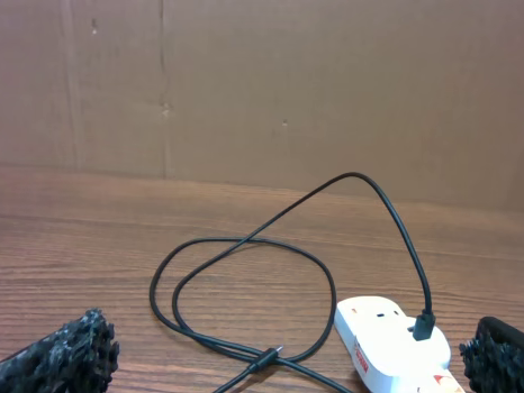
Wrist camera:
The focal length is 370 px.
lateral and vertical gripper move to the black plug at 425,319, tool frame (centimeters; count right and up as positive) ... [9.2, -11.9]
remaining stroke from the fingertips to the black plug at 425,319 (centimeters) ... 13.5
